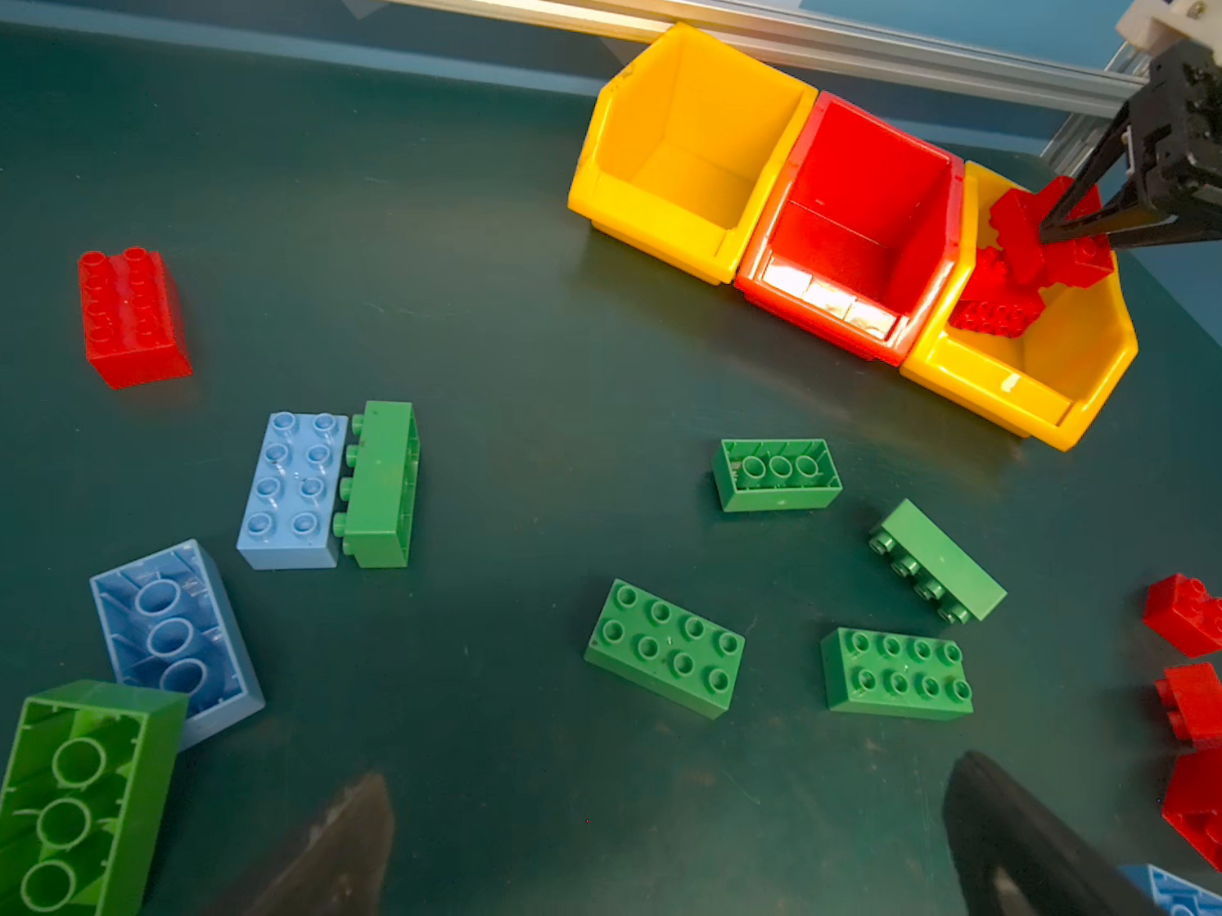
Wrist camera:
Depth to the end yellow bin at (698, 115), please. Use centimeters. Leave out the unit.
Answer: 44
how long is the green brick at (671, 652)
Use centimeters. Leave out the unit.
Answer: 6
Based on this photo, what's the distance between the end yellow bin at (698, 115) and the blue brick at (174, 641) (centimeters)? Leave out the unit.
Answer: 46
